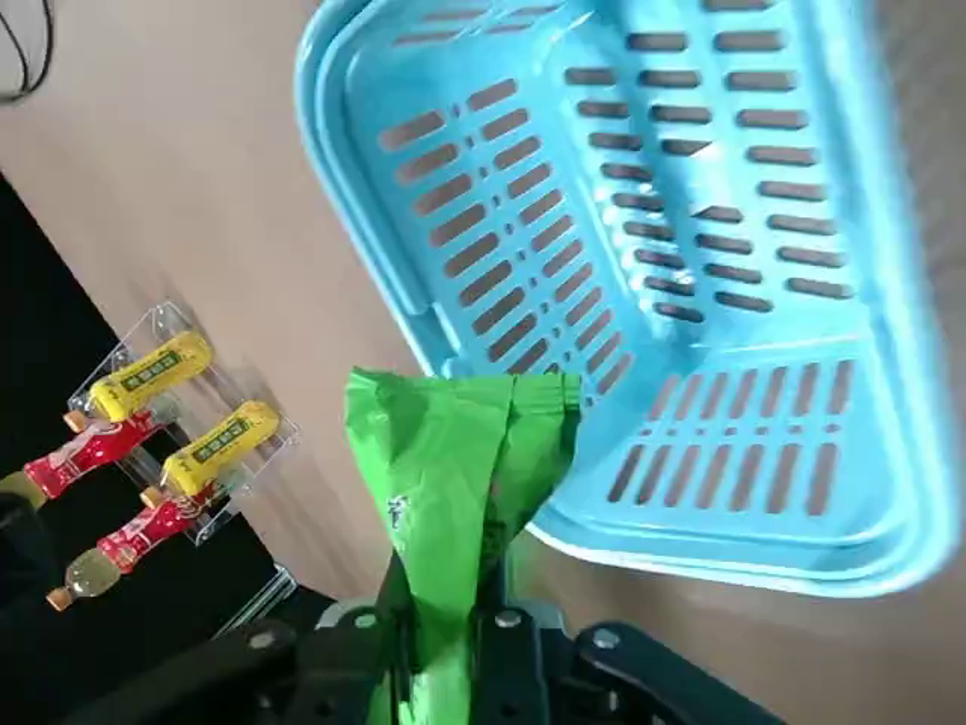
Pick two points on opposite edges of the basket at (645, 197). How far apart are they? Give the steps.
Actual size ~ 23.9 cm
Edges: (385, 298), (927, 298)
Apparent size = 927 - 385 = 542 px
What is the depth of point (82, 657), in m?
1.147
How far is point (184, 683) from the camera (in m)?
0.091
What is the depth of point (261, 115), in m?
0.584
